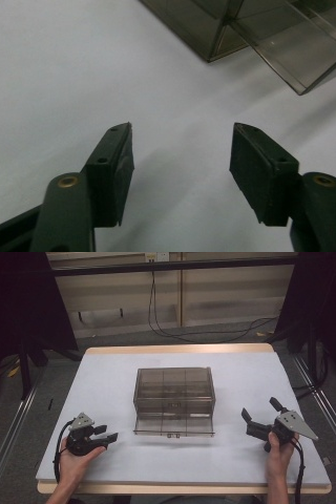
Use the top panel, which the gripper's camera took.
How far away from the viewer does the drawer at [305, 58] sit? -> From the viewpoint of this photo, the drawer at [305, 58] is 12.0 cm away.
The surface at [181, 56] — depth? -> The distance from the camera to the surface at [181, 56] comes out to 18.2 cm.
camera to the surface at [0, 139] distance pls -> The distance between the lens and the surface at [0, 139] is 12.6 cm.
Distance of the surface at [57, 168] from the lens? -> By my estimate, the surface at [57, 168] is 12.2 cm from the camera.
